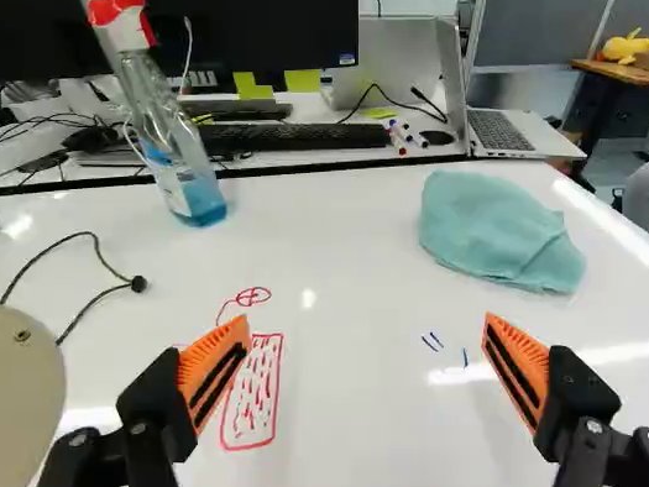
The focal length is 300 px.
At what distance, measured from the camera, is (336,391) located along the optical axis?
24.3 centimetres

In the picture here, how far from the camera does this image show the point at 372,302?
0.317m

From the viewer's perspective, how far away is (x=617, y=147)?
2.190 m

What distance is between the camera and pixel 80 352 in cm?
30.1

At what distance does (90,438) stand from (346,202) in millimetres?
419

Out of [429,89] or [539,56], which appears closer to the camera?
[429,89]

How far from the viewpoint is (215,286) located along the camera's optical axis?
357 mm

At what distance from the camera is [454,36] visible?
58.0cm

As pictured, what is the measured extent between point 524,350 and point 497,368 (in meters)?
0.027

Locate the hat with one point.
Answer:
[4,408]

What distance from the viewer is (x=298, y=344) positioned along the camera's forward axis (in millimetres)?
284

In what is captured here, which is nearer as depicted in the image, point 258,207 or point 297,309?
point 297,309

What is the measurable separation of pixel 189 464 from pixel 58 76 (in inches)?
24.19

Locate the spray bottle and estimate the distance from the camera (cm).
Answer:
(168, 131), 38.8 cm

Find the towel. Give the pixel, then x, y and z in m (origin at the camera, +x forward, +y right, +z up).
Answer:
(500,231), at (0.335, 0.212, 0.015)

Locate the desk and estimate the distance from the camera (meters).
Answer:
(351, 481), 0.192 meters

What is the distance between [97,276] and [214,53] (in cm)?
44.3

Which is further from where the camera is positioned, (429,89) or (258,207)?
(429,89)

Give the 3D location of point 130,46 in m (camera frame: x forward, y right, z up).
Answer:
(0.340, -0.200, 0.205)

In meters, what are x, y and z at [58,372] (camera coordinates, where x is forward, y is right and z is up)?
(0.283, -0.236, -0.116)

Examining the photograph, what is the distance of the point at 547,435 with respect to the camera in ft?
0.337
